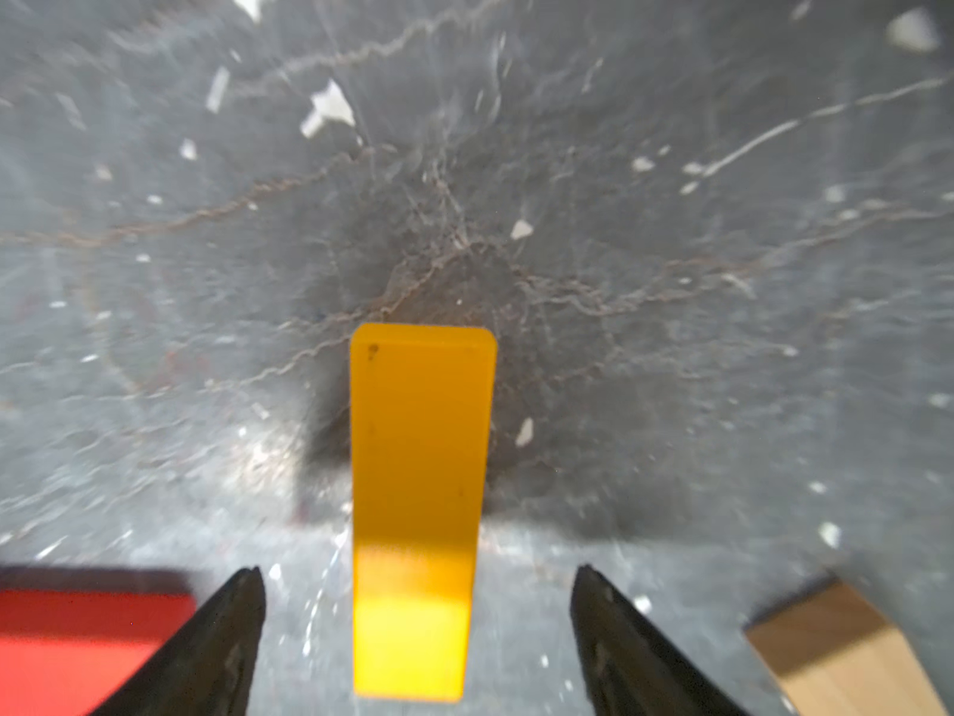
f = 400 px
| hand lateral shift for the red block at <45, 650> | 101 mm to the left. |
